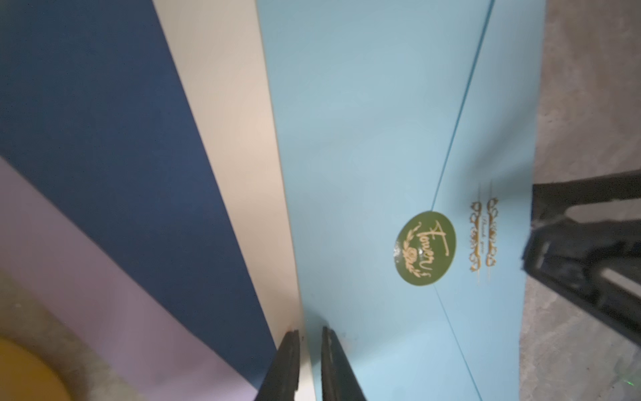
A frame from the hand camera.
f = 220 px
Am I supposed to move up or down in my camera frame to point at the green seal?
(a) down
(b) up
b
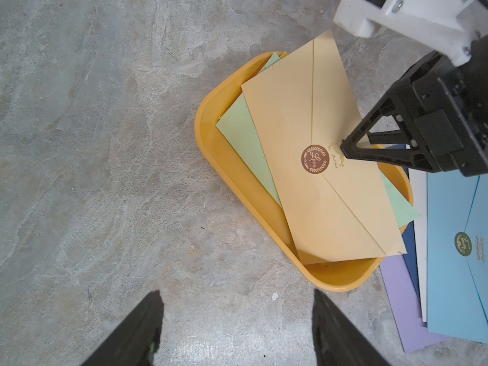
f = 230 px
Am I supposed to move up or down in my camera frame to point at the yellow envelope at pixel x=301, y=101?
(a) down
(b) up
b
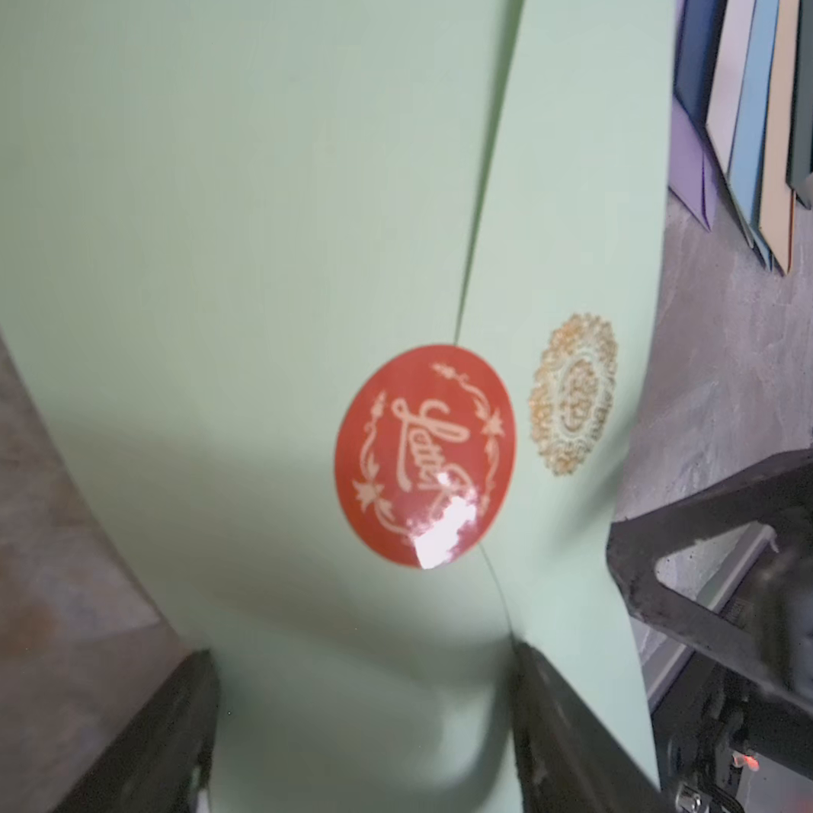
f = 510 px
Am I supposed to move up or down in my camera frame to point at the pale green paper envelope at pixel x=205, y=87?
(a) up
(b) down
a
